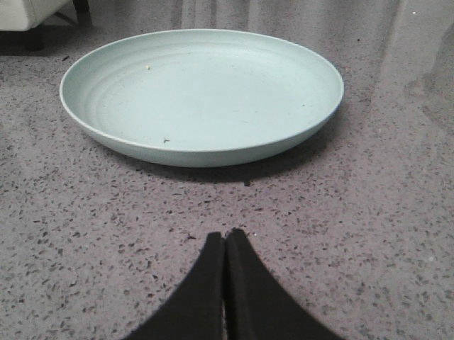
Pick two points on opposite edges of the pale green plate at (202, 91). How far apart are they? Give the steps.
True size: about 18.1 cm
Edges: (59, 98), (342, 98)
Apparent size = 342 - 59 = 283 px
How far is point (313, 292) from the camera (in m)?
0.15
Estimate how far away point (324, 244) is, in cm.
17.0
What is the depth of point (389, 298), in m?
0.15
